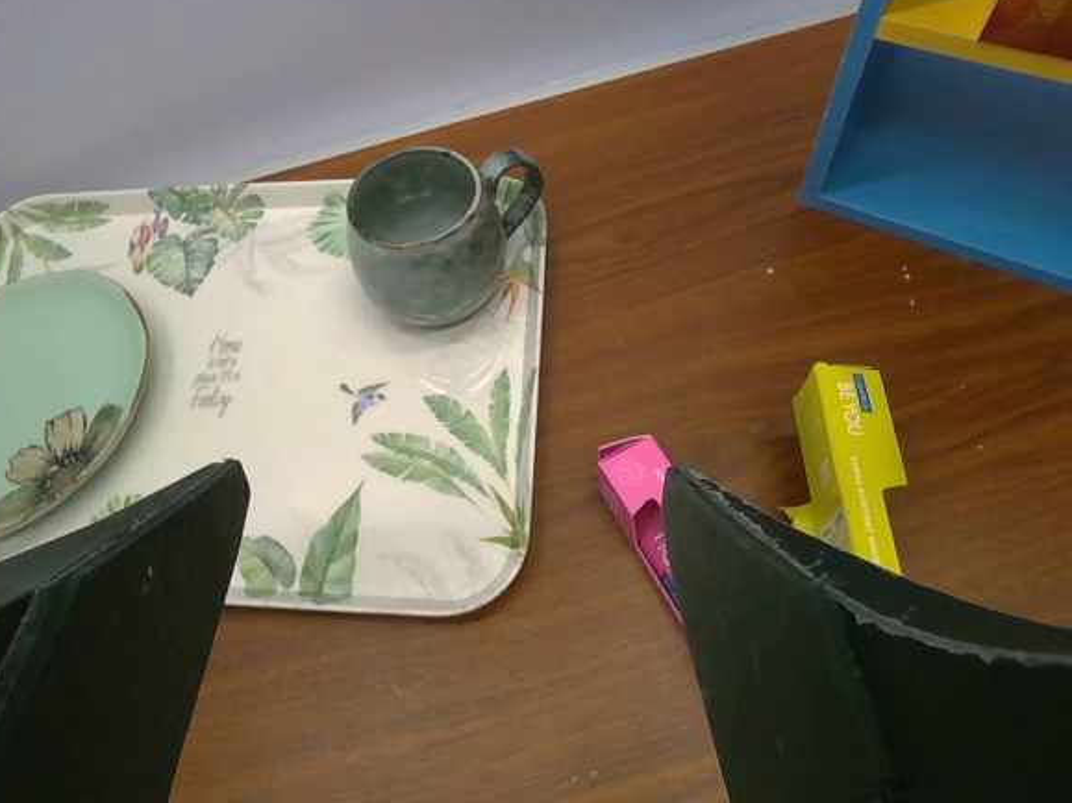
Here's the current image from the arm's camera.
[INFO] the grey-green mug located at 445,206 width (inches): 3.8
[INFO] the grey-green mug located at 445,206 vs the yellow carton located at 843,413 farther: grey-green mug
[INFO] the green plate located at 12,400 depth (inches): 18.8
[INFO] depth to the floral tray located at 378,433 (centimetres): 43.8
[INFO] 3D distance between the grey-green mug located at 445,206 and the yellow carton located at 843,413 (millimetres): 252
